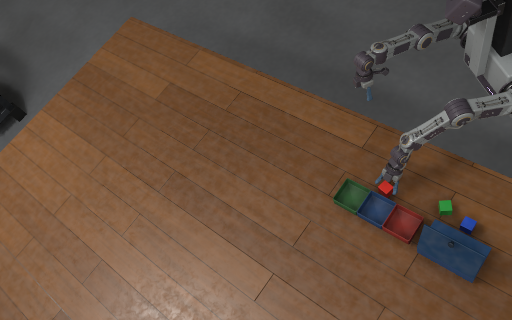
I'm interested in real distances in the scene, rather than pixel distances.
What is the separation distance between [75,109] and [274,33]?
71.21 inches

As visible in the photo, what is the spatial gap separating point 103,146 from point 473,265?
1.945 metres

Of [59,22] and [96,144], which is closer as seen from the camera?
[96,144]

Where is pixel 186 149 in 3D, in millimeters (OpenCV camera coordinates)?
(-366, -55, 2375)

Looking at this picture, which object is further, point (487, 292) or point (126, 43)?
point (126, 43)

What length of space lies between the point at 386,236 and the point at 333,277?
27.6 cm

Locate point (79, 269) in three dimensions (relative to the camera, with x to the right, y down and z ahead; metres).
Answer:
(-0.858, 0.532, 2.196)

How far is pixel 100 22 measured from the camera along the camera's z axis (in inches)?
180.90

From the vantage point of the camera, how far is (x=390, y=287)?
69.08 inches

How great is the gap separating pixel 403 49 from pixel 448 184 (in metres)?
0.593

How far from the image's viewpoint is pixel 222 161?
7.454 feet

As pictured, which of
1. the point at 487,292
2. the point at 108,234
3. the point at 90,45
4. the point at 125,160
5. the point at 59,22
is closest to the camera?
the point at 487,292

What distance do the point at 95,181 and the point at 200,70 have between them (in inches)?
33.88

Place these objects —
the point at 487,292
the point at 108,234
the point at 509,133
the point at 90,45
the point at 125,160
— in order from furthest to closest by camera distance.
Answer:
the point at 90,45
the point at 509,133
the point at 125,160
the point at 108,234
the point at 487,292

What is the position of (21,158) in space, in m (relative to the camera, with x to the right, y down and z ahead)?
(-1.399, -0.009, 2.694)

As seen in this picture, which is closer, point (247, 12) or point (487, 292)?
point (487, 292)

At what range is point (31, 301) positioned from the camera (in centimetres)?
218.3

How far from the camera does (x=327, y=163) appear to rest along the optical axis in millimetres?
2099

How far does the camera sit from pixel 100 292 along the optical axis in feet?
6.895

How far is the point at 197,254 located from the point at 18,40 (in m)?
3.997

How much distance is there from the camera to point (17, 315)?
2167mm

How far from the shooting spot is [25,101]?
431.0cm

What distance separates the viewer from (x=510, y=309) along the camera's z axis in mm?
1605
